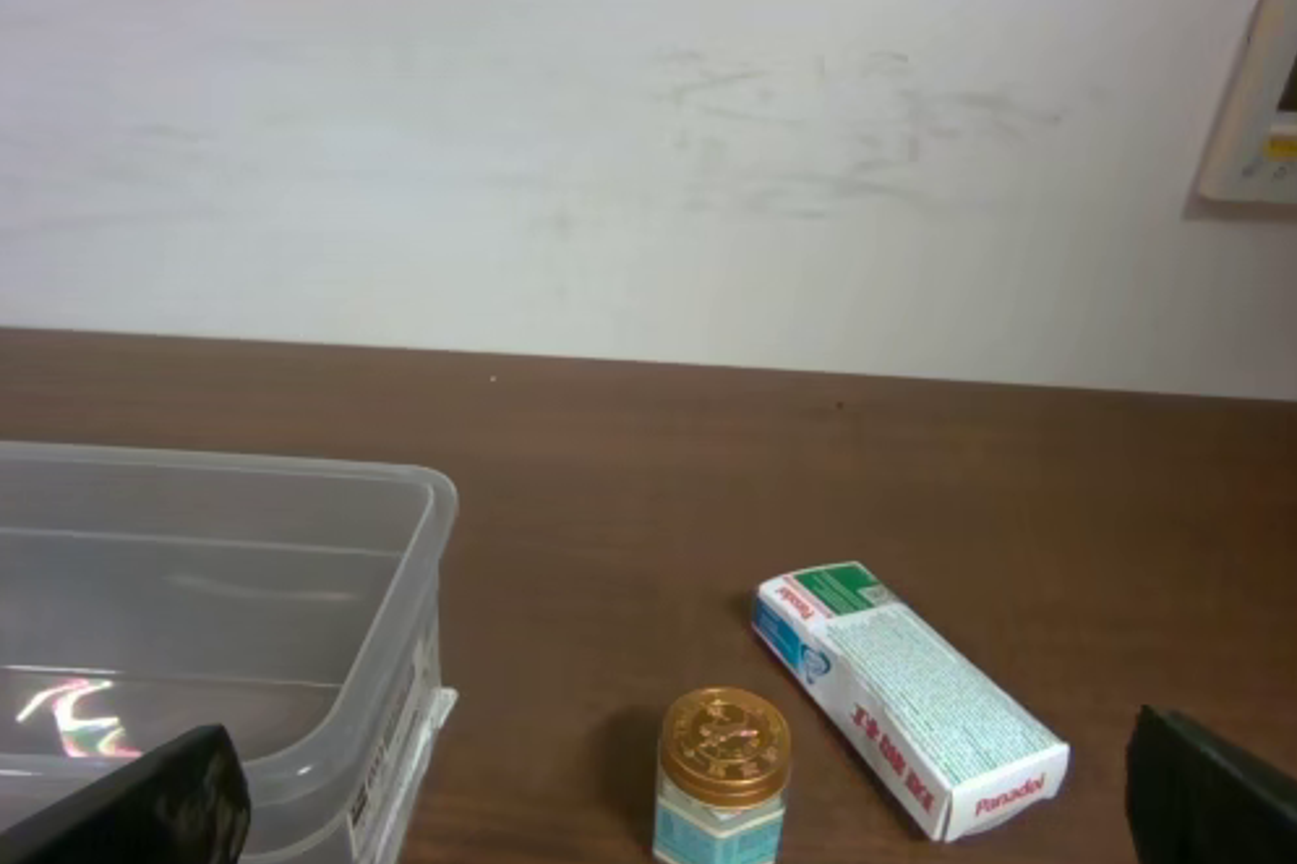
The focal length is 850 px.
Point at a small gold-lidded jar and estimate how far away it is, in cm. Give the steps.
Location: (724, 742)
Edges: (659, 784), (784, 791)
Size in the image = sqrt((784 - 659)^2 + (791 - 784)^2) = 125 px
Real size ≈ 3.7 cm
Distance = focal length * real size / size in the image = 850 * 3.7 / 125 = 25.2 cm
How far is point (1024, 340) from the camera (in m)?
0.61
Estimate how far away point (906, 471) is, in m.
0.51
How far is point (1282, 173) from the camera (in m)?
0.53
